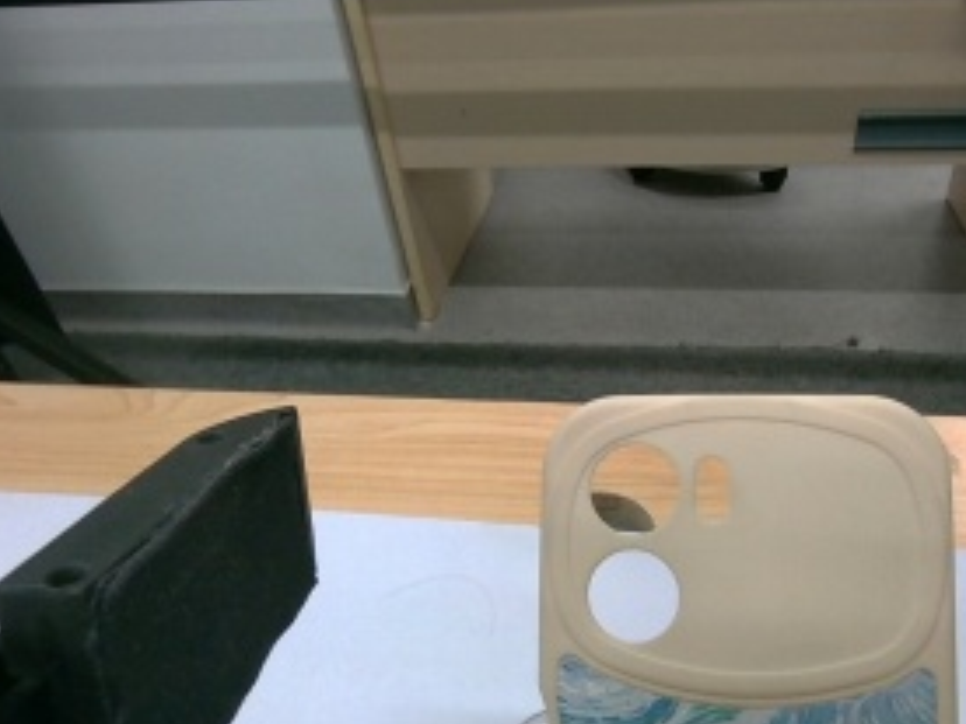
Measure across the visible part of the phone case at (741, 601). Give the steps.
True size ≈ 8.1 cm
Endpoints: (540, 601), (953, 601)
Size in the image = 953 - 540 = 413 px
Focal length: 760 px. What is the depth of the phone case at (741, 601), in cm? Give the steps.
Depth = focal length · true size / size in the image = 760 · 8.1 / 413 = 14.9 cm
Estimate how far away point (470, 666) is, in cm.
25.2
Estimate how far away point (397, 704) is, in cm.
24.3
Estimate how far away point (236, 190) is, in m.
1.399
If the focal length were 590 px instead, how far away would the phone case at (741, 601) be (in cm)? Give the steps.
Depth = focal length · true size / size in the image = 590 · 8.1 / 413 = 11.6 cm
